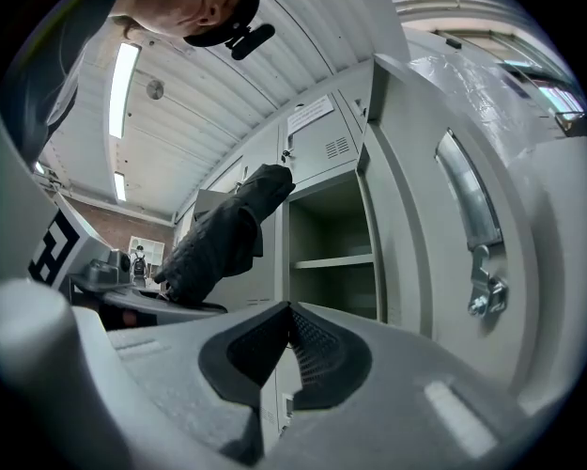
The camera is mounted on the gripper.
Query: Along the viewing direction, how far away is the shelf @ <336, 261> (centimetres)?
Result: 33.3 cm.
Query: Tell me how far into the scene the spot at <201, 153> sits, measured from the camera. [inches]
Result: The camera is 69.2 in from the spot at <201, 153>.
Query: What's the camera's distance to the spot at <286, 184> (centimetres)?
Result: It's 24.0 cm away.
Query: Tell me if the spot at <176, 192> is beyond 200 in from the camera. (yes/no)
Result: No.
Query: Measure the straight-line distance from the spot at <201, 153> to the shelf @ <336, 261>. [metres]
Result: About 2.446 m, straight-line.
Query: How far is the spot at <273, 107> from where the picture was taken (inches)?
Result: 50.8 in from the camera.
